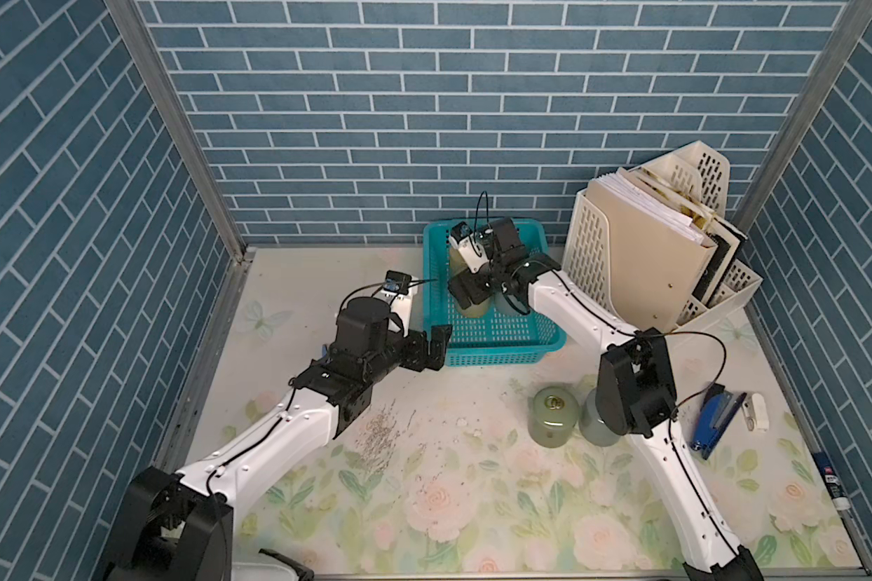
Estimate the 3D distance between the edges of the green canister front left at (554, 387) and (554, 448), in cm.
11.3
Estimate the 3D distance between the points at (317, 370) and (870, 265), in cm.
88.7
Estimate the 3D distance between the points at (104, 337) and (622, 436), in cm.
79.7
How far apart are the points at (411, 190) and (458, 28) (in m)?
0.37
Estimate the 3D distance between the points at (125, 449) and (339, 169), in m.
0.65
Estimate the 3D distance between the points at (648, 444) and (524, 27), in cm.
70.0
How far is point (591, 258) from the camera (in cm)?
100.0
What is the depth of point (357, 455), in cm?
91.2
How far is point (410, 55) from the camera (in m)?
0.92
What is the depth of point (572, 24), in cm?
88.4
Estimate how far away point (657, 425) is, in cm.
67.9
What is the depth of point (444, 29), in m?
0.88
